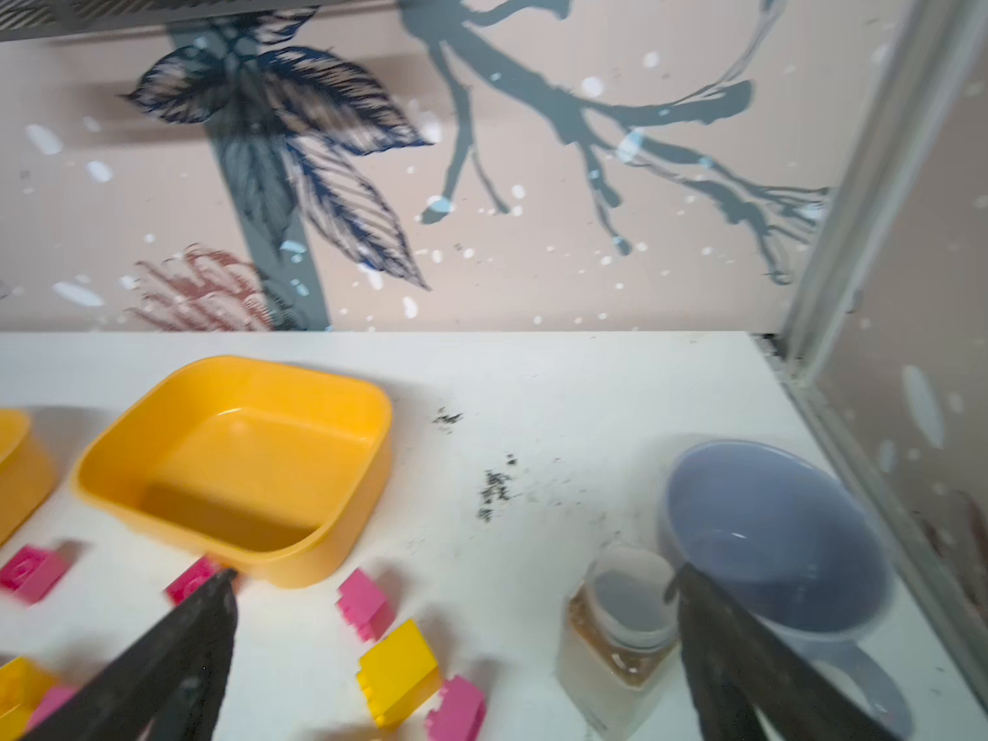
Which image half, left or right, should the arm drop a lid in so it shares a side with the part of the grey-blue bowl at pixel column 777, row 540? Answer: right
Panning which way, right or left, would bring the grey-blue bowl at pixel column 777, row 540 through the centre of the view before it exits? Answer: right
